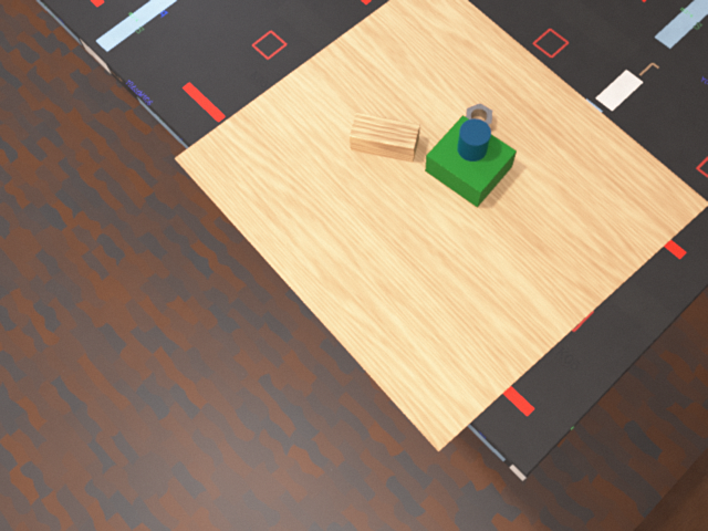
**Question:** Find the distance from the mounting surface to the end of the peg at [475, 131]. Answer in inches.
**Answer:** 1.4 inches

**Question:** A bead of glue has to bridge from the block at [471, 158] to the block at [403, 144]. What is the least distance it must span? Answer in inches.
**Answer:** 0.7 inches

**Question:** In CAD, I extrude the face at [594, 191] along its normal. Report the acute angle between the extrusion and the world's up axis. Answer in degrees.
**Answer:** 0 degrees

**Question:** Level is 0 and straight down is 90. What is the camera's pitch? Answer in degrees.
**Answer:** 68 degrees

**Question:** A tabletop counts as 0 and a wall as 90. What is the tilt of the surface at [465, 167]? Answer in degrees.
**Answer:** 0 degrees

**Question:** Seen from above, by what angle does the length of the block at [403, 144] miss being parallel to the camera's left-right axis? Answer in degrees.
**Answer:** 14 degrees

